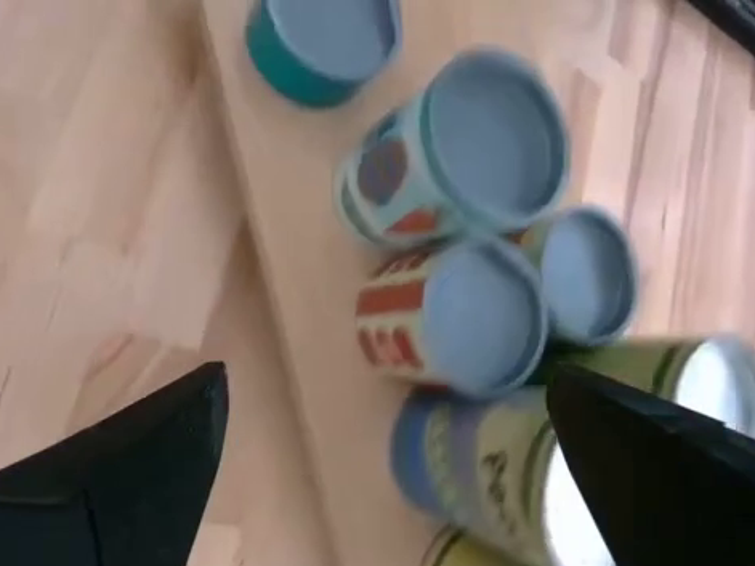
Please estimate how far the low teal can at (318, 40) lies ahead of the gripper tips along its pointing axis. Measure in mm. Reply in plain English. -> The approach-axis offset between the TCP and the low teal can at (318, 40) is 152 mm.
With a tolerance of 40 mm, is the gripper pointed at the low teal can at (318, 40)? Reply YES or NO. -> NO.
